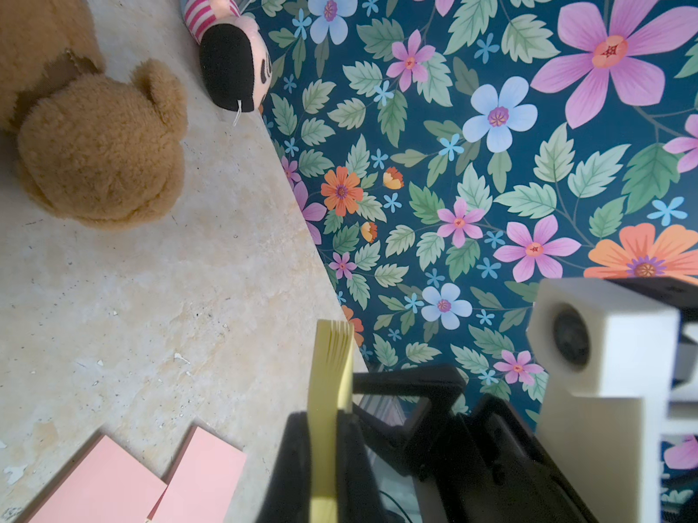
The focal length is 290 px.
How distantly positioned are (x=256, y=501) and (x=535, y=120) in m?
0.589

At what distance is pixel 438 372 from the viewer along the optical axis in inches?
5.72

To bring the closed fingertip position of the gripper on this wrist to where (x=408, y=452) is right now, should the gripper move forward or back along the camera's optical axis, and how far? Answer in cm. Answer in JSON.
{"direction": "forward", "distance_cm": 5.4}

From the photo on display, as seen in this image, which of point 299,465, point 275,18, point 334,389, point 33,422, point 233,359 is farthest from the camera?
point 275,18

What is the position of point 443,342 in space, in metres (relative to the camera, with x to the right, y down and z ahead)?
(0.189, 0.154, 0.608)

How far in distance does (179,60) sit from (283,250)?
29.6cm

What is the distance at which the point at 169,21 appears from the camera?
15.73 inches

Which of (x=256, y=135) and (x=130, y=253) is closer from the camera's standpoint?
(x=130, y=253)

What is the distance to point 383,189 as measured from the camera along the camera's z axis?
1.794ft

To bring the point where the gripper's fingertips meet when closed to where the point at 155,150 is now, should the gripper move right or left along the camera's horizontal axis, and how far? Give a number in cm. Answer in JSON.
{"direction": "left", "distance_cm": 15.3}

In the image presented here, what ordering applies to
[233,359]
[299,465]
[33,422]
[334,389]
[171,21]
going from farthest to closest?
1. [171,21]
2. [233,359]
3. [33,422]
4. [334,389]
5. [299,465]

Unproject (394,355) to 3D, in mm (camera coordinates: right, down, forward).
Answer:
(99, 201, 672)

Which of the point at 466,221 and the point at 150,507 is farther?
the point at 466,221

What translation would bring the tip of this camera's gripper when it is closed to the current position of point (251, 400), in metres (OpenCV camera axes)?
(-0.122, 0.120, 0.277)

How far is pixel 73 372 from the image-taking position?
0.232m

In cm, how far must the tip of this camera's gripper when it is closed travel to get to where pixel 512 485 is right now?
7.7

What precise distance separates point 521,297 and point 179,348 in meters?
0.519

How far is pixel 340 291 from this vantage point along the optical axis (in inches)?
26.31

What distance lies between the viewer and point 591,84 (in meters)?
0.386

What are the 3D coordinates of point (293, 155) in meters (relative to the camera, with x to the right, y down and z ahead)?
(-0.116, -0.202, 0.592)

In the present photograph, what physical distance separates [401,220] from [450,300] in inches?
6.78

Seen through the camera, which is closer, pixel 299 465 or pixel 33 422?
pixel 299 465

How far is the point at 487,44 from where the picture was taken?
0.412 metres

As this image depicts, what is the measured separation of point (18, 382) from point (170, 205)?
17.1 centimetres

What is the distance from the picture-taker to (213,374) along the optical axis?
33.6 centimetres

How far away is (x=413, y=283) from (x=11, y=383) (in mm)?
547

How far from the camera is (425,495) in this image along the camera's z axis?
5.64 inches
